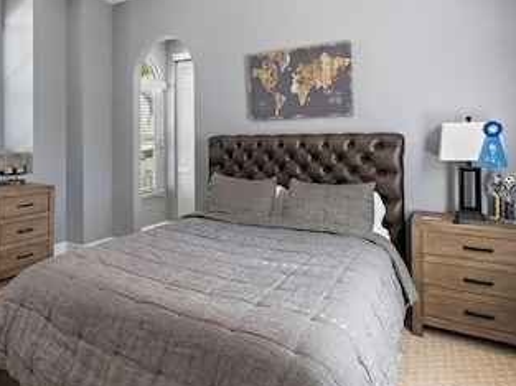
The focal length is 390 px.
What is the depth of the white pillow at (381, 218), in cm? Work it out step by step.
Endpoints: (375, 191), (382, 237)
Physical size ≈ 33.0 cm
Apparent size = √((382 - 375)² + (237 - 191)²) = 47 px
Distance from the camera = focal length · physical size / apparent size = 390 · 33.0 / 47 = 273.8 cm
